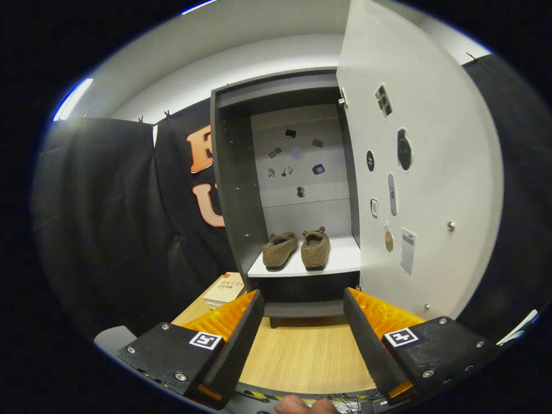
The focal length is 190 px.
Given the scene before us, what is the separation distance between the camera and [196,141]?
0.937 meters

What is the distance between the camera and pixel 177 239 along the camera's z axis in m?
1.102

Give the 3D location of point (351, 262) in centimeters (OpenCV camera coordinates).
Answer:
(20.3, 17.4, 46.3)

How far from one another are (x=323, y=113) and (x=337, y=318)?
0.900 m

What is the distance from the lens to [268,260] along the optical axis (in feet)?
1.663

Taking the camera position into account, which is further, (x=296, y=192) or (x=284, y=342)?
(x=296, y=192)

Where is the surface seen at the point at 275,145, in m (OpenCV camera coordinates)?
(-0.010, -0.282, 0.716)

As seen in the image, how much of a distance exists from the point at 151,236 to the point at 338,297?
1.125 m

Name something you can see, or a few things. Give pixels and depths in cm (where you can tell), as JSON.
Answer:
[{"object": "white shelf", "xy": [342, 261], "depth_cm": 47.8}, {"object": "cabinet", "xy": [236, 190]}, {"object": "small knob", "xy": [451, 226]}, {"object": "wooden desk", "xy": [304, 356]}, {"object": "book", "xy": [225, 289]}, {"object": "door", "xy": [437, 172]}]

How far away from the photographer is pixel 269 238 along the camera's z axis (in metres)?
0.764

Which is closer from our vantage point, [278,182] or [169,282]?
[278,182]

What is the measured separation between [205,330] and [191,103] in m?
1.335

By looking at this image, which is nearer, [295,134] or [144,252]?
[295,134]

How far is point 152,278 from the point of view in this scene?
38.07 inches

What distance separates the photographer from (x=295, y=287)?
25.44 inches

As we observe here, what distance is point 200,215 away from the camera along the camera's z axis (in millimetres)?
1024

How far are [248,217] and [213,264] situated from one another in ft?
2.185

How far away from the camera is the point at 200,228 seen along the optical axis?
104.0cm
